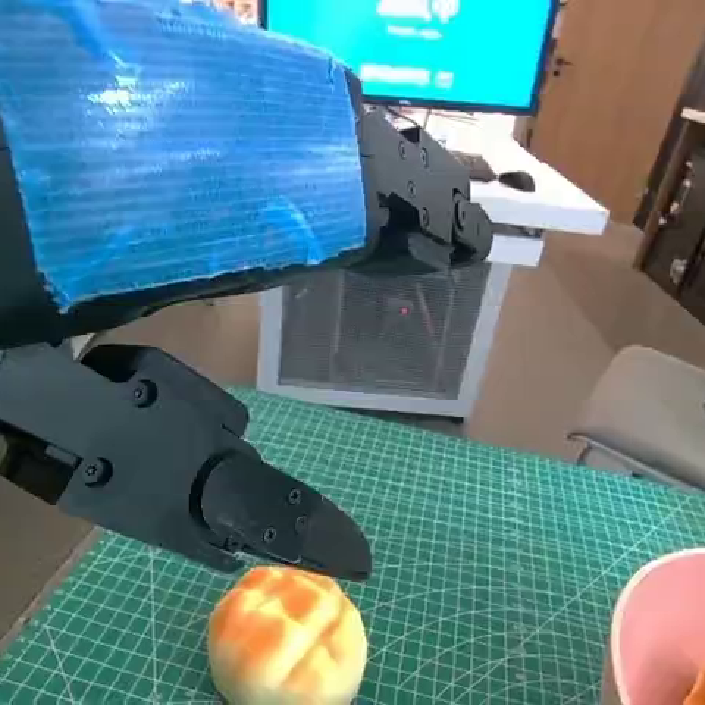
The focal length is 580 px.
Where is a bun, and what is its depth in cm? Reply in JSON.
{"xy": [287, 635], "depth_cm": 26.7}
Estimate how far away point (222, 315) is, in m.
2.249
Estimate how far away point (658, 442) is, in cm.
102.6
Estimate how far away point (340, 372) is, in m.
1.732
